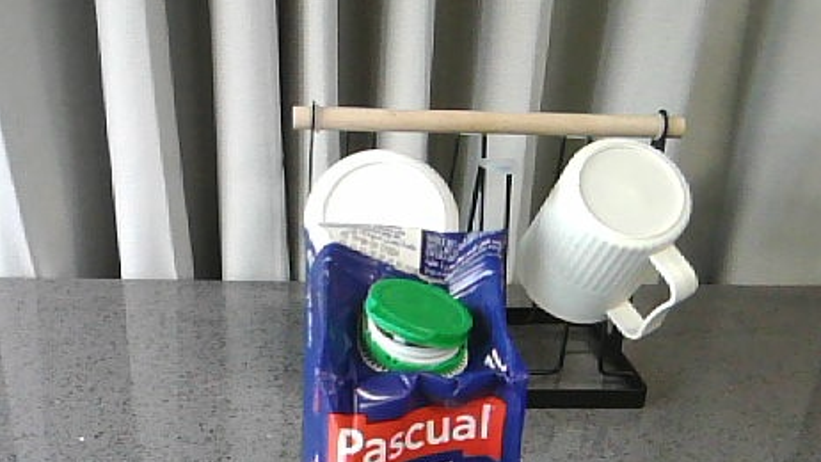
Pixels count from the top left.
width (the cup at pixel <615, 210>): 10 centimeters.
the cup at pixel <615, 210> z-depth: 49 centimeters.
